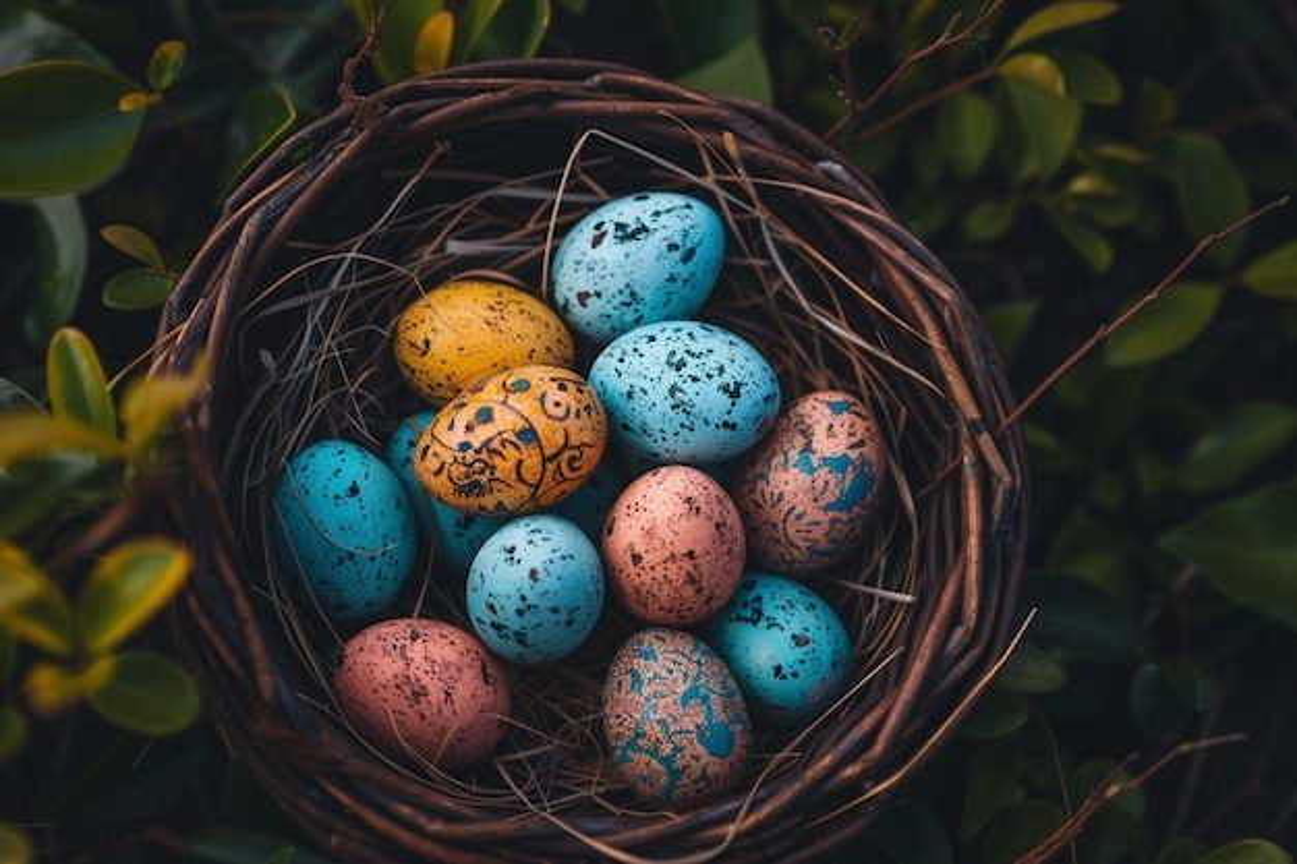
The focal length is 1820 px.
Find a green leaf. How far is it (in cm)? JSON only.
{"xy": [56, 266], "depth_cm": 55.8}
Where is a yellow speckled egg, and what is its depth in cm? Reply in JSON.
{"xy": [512, 442], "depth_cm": 50.4}
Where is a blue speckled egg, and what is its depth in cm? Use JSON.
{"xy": [684, 392], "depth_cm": 52.0}
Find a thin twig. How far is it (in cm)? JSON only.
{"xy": [1132, 311], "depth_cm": 48.2}
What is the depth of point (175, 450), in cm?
45.8
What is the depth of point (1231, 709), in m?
0.630
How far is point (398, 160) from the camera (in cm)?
53.2
